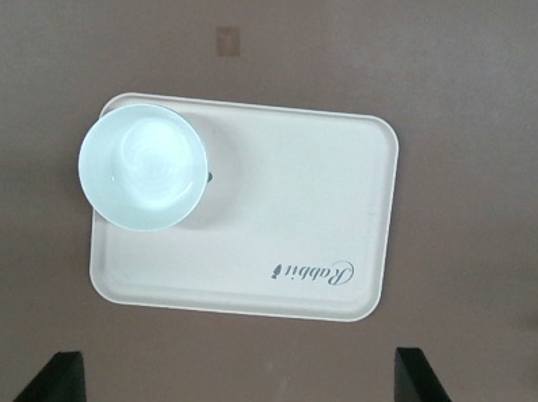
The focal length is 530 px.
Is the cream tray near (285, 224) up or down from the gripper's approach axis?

down

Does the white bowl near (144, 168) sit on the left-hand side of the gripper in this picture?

yes

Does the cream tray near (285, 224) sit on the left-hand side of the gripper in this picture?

no

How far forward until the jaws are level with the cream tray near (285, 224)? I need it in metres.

0.390 metres

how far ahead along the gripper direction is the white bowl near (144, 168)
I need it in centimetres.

36.4 centimetres

